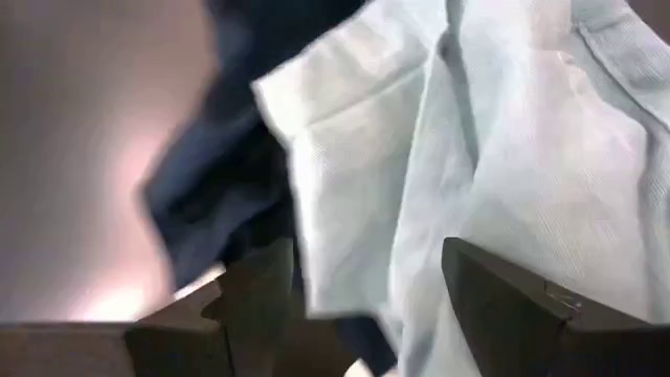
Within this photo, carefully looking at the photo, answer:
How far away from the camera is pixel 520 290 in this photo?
0.226 ft

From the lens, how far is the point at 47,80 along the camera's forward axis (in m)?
0.291

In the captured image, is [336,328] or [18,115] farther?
[18,115]

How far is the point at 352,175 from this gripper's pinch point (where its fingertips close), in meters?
0.029

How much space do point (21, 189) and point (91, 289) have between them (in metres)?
0.125

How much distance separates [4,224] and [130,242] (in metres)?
0.151

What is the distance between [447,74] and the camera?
119 mm

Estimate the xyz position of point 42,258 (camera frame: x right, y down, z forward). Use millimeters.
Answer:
(-234, 52, 265)

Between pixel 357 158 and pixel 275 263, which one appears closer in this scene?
pixel 275 263

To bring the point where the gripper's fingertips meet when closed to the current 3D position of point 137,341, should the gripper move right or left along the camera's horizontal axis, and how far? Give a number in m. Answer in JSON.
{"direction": "left", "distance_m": 0.032}

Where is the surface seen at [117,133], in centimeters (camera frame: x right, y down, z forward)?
(-16.5, -4.4, 25.1)

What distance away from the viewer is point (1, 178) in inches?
11.67

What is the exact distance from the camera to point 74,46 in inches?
11.15

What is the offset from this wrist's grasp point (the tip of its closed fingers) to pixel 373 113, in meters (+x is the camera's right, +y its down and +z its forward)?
(0.003, -0.049, 0.019)

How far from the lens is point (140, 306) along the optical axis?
8.73 inches

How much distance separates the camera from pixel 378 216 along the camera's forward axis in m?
0.126

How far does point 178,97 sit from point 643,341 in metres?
0.257

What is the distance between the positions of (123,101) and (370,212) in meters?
0.230

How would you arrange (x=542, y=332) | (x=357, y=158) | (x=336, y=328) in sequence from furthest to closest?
1. (x=336, y=328)
2. (x=357, y=158)
3. (x=542, y=332)

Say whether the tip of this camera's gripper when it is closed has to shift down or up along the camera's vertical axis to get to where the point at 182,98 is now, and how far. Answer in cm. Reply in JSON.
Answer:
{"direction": "up", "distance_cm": 8.3}

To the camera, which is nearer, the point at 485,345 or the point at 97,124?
the point at 485,345

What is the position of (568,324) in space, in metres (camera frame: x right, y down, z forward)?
(0.039, 0.022, 0.057)

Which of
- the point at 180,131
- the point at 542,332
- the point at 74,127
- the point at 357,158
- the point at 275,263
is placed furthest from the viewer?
the point at 74,127

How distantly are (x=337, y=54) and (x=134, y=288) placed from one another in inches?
8.01

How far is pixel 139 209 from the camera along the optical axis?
0.765ft

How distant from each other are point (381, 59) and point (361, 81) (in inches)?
0.48

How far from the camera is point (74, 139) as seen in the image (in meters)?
0.268
